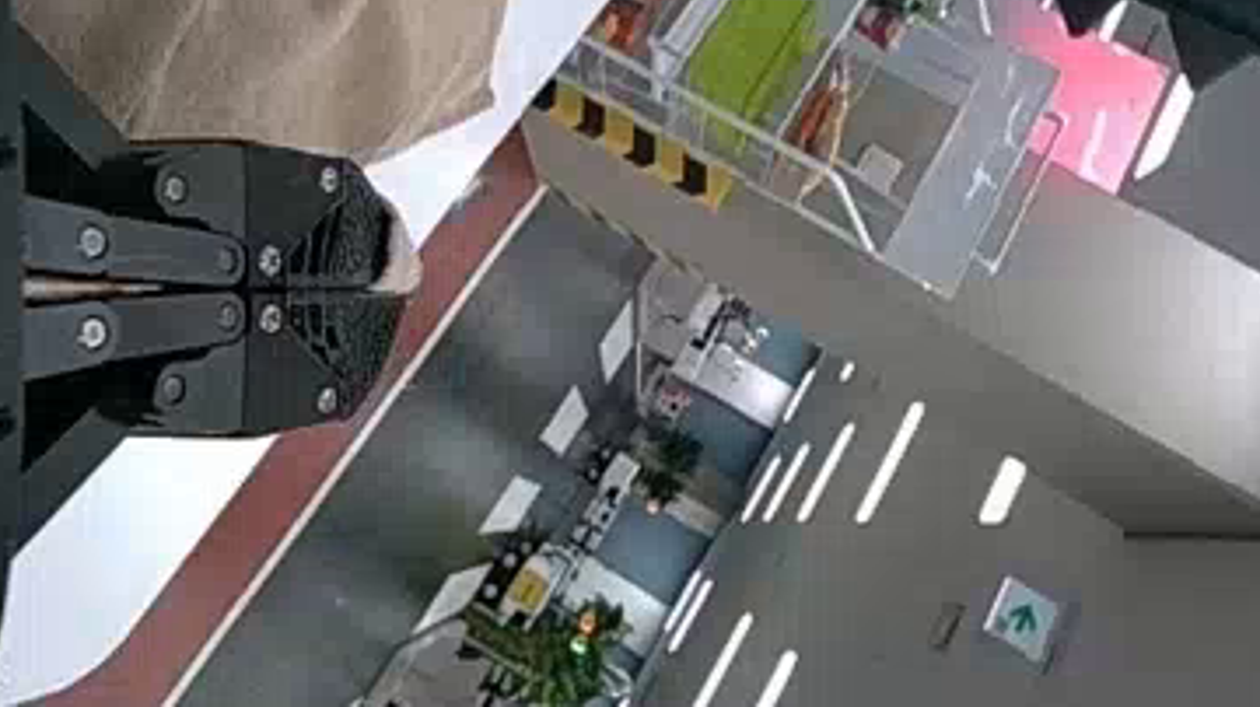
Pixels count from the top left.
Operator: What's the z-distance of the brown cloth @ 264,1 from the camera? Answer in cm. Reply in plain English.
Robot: The z-distance from the camera to the brown cloth @ 264,1 is 34.9 centimetres.
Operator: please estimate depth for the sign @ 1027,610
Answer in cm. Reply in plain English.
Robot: Relative to the camera, the sign @ 1027,610 sits at a depth of 287.9 centimetres.
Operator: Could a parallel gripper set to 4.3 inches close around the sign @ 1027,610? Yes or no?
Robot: no
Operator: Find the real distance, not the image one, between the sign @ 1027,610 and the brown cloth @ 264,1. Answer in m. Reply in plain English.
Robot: A straight line from the sign @ 1027,610 to the brown cloth @ 264,1 would be 3.290 metres long.
